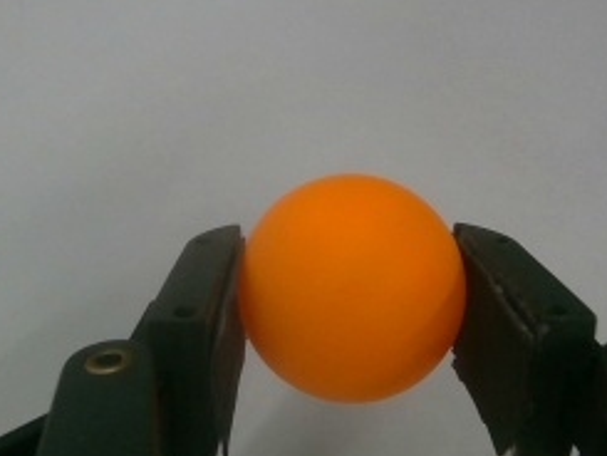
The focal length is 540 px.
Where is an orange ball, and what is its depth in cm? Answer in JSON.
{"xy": [350, 293], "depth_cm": 6.9}
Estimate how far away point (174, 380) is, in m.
0.072
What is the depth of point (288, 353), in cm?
7.9
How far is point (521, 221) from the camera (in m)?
0.201
